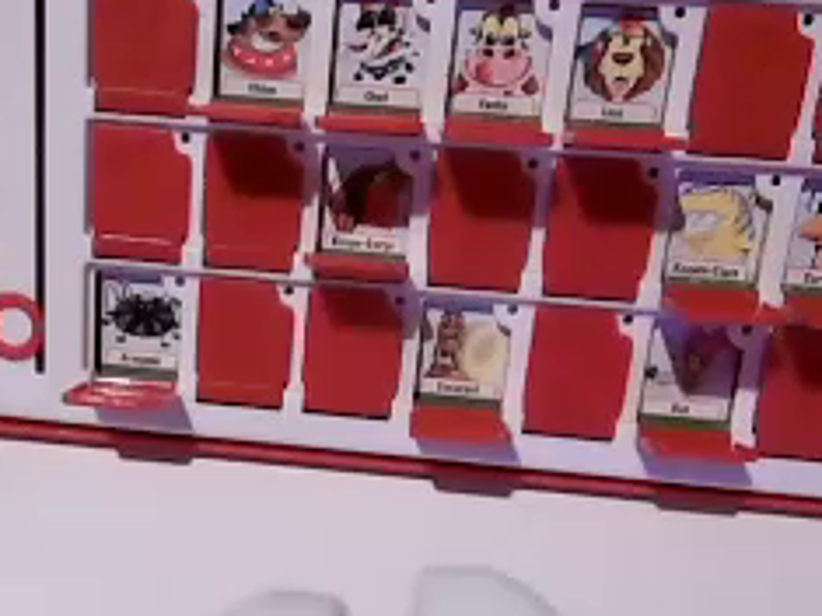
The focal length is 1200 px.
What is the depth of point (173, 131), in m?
0.326
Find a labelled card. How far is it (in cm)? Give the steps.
Location: (498, 75)
Endpoints: (455, 54), (546, 62)
Span in the image = √((546 − 455)² + (62 − 54)²) = 91 px
True span ≈ 2.3 cm
Distance = focal length × true span ÷ span in the image = 1200 × 2.3 ÷ 91 = 30.3 cm
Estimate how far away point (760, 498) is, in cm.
34.4
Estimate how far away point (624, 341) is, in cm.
33.4
